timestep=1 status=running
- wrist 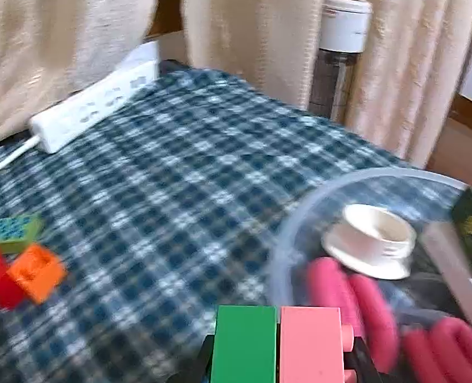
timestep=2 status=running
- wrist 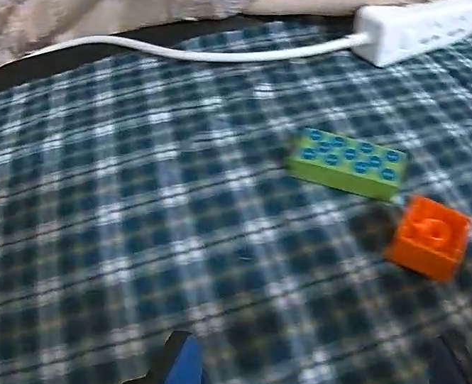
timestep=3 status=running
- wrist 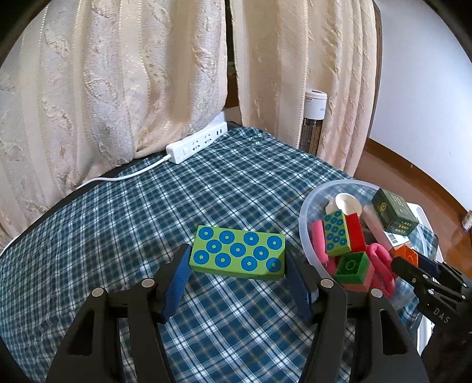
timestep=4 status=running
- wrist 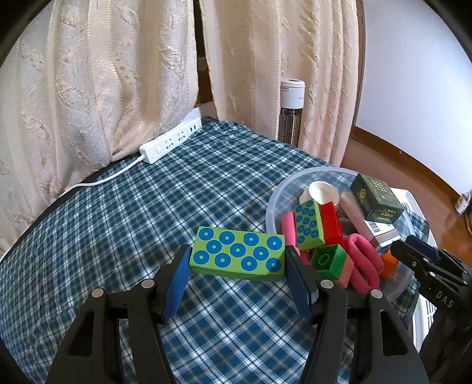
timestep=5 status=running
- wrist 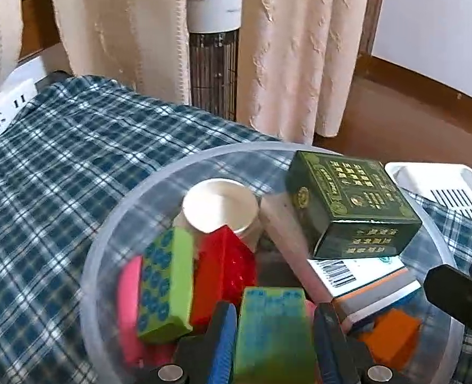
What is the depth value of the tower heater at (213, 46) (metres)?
0.576 m

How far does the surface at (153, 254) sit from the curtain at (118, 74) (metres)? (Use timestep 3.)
0.353 m

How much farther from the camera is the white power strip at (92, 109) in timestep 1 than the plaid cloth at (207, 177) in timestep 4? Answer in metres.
0.064 m

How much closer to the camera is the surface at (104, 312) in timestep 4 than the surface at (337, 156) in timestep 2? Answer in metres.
0.189 m

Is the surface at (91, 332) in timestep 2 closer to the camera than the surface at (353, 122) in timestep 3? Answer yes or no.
yes

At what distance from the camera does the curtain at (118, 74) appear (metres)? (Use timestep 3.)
0.240 m

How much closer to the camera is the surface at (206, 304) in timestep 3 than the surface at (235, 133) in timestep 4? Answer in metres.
0.270 m

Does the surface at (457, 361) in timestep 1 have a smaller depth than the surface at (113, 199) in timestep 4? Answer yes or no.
yes

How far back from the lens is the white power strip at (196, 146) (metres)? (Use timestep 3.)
0.423 m

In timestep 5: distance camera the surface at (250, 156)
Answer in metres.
0.262 m

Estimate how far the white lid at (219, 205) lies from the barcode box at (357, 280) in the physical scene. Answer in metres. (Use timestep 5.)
0.102 m

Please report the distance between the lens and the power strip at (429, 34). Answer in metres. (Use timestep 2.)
0.337 m

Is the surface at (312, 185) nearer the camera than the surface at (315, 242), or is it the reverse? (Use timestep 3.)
the surface at (315, 242)

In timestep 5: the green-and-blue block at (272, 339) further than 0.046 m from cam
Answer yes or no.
yes

